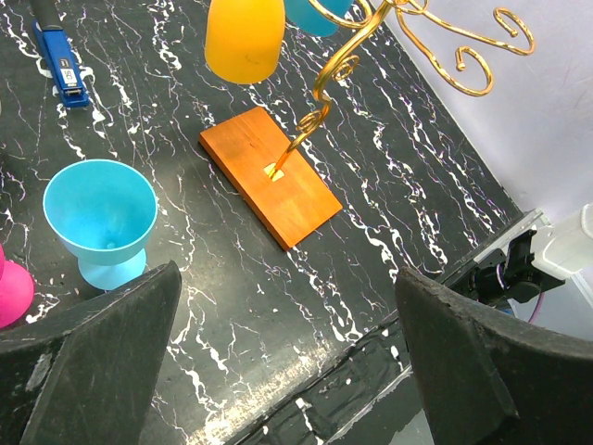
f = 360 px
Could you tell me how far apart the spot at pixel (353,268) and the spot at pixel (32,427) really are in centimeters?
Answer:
51 centimetres
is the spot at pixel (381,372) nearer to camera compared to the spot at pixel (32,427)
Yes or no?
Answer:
no
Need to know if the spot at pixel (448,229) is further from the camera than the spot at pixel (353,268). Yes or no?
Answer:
yes
